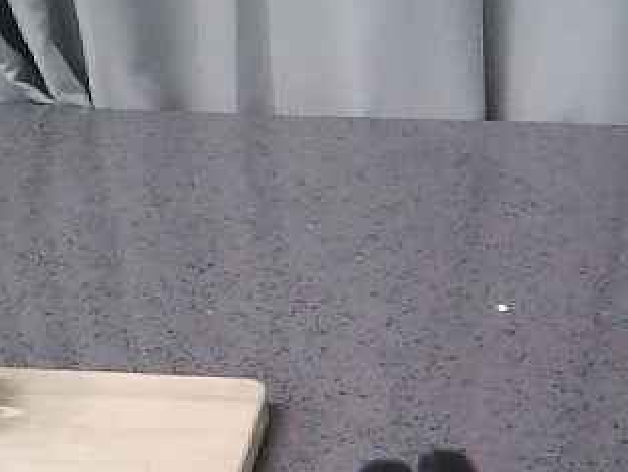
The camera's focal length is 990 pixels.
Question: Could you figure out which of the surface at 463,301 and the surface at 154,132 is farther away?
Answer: surface at 154,132

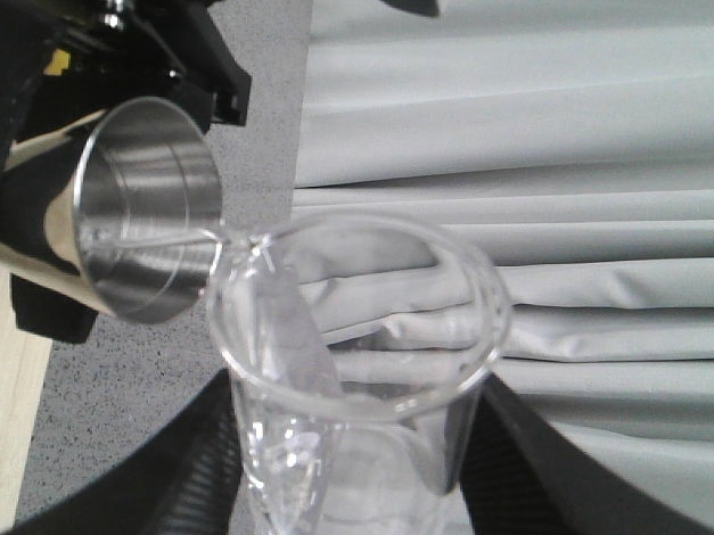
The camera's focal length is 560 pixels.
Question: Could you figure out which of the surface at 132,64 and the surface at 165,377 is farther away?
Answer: surface at 165,377

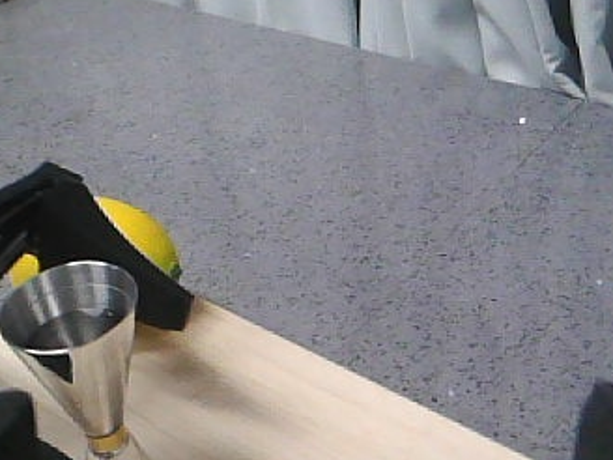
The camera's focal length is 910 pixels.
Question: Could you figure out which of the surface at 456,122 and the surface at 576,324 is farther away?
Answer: surface at 456,122

